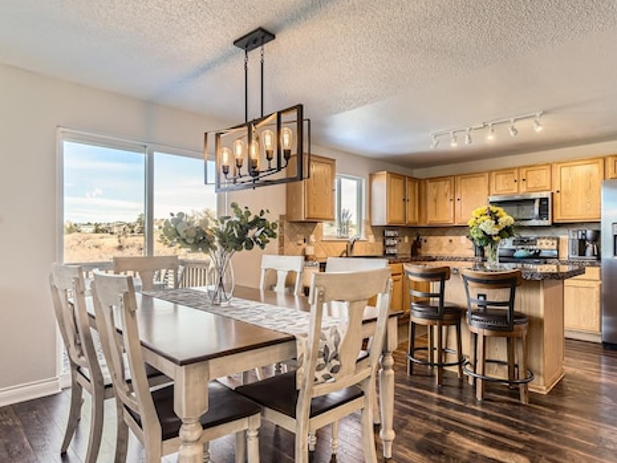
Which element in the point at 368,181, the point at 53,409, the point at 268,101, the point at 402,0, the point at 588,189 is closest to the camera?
the point at 402,0

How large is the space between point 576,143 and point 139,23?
5256 millimetres

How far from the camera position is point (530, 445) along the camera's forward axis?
7.59 ft

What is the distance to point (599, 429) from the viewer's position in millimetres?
2495

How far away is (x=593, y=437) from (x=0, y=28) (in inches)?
169

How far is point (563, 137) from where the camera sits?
4.85 m

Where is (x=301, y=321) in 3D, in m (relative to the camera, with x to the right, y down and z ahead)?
(-0.03, 0.44, 1.96)

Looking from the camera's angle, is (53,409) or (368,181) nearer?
(53,409)

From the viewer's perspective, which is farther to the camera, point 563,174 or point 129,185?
point 563,174

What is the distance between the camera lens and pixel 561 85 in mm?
3228

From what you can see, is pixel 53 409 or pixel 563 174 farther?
pixel 563 174

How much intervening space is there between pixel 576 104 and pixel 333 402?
11.6ft

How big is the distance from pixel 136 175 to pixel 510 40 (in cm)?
314

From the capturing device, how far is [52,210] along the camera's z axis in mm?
3142

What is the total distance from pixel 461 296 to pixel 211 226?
238cm

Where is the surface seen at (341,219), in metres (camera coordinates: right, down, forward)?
(0.49, -0.17, 5.91)

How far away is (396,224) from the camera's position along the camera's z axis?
20.2ft

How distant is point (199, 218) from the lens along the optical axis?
7.74 feet

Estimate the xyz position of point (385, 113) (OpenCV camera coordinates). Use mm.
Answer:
(763, -1172, 4001)

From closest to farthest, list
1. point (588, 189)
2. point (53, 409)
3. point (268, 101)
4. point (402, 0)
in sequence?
point (402, 0), point (53, 409), point (268, 101), point (588, 189)

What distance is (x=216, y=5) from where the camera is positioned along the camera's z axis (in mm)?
2130

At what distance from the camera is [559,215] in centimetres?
524

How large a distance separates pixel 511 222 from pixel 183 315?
2.77m
